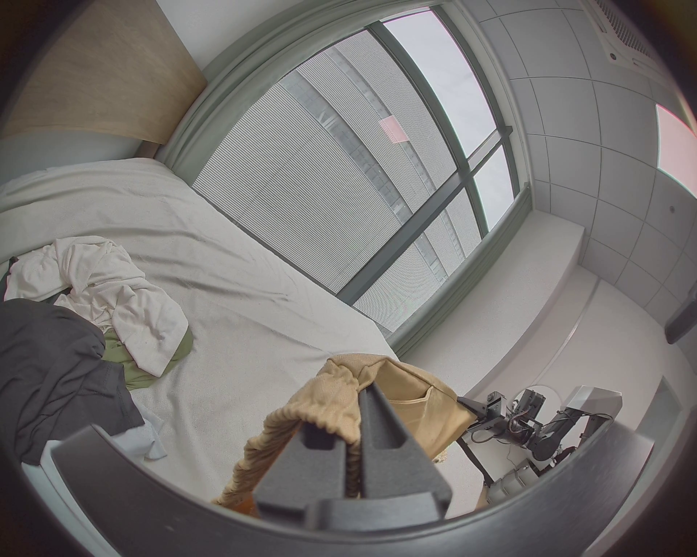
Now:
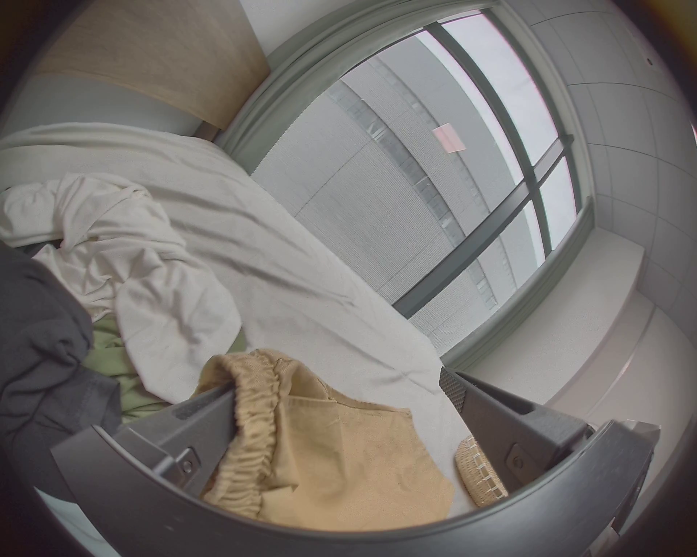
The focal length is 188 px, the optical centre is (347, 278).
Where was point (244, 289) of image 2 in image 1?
[189, 300]
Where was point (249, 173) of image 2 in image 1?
[191, 184]
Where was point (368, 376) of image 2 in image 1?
[293, 356]
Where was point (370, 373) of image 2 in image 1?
[295, 354]
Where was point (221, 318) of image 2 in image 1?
[175, 322]
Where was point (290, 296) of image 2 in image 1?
[225, 300]
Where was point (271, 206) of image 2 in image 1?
[211, 217]
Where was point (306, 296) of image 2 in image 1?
[239, 298]
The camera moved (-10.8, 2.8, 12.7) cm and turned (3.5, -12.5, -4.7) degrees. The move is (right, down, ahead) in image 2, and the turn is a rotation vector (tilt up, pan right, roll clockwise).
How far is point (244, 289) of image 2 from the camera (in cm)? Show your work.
In image 1: (189, 300)
Lens distortion: too large to triangulate
Depth ≈ 28.6 cm
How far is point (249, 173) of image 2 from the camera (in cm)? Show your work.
In image 1: (191, 184)
Lens distortion: too large to triangulate
Depth ≈ 82.7 cm
